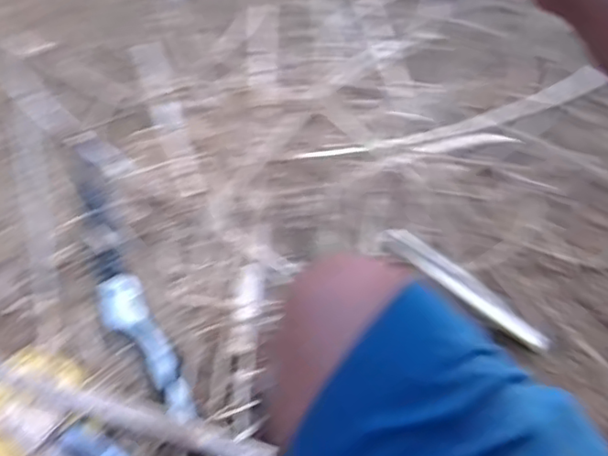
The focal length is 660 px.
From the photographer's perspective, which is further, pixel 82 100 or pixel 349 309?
pixel 82 100

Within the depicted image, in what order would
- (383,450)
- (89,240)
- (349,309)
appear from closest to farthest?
(383,450), (349,309), (89,240)

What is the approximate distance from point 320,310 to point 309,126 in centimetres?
68.2

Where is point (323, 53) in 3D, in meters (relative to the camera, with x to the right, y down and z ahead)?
(0.040, -0.353, 1.329)

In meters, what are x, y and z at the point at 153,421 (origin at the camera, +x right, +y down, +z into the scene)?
(-0.200, 0.257, 0.876)

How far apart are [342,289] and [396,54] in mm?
901

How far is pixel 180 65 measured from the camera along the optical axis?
127.4 cm

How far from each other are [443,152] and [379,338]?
0.762 metres

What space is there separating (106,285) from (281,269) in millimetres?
267

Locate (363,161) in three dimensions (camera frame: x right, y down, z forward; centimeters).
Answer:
(10.0, -11.3, 111.4)

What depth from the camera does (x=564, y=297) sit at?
1.068m

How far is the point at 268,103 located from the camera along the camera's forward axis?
1.210 meters

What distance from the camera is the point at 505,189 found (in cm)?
117.0

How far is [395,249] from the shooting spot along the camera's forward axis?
3.369ft

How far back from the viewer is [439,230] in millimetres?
1089

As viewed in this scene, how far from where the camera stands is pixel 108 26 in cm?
138.1

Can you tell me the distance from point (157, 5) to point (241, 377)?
0.863 meters

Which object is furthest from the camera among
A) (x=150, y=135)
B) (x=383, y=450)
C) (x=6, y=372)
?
(x=150, y=135)

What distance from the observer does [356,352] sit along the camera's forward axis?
46.2cm

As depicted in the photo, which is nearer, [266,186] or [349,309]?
[349,309]

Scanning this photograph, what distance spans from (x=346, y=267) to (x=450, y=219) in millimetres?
612

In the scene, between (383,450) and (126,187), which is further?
(126,187)

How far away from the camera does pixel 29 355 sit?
0.935 m
